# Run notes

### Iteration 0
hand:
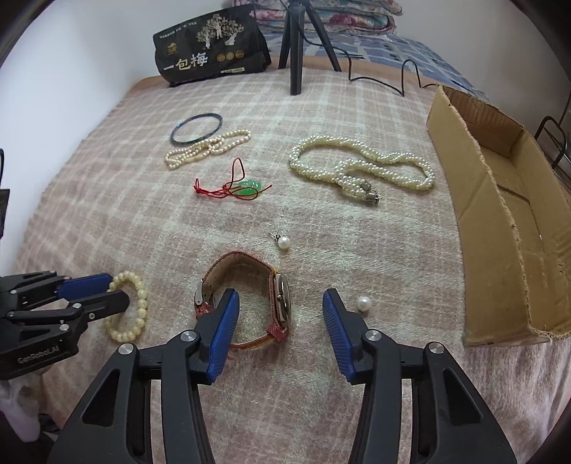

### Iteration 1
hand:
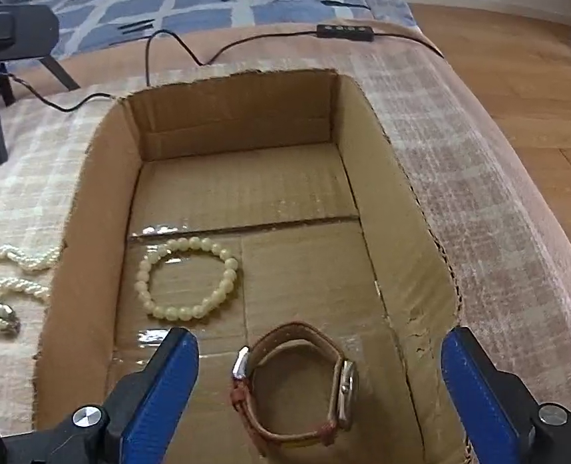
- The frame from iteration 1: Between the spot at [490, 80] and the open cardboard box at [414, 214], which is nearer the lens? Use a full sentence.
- Checking the open cardboard box at [414, 214] against the spot at [490, 80], the one with less depth is the open cardboard box at [414, 214].
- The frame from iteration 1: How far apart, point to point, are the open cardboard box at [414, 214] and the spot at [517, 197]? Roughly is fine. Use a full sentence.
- Measured point to point, the open cardboard box at [414, 214] and the spot at [517, 197] are 123 millimetres apart.
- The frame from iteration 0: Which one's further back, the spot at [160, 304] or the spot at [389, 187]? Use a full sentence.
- From the camera's viewpoint, the farther of the spot at [160, 304] and the spot at [389, 187] is the spot at [389, 187].
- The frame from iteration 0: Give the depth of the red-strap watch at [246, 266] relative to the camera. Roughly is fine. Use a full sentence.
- The red-strap watch at [246, 266] appears at a camera distance of 142 millimetres.
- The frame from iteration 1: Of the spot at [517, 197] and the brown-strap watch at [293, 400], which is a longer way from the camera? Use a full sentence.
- Between the brown-strap watch at [293, 400] and the spot at [517, 197], the one that lies farther from the camera is the spot at [517, 197].
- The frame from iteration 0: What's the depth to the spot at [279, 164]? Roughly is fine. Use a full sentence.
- The spot at [279, 164] is at a depth of 188 millimetres.
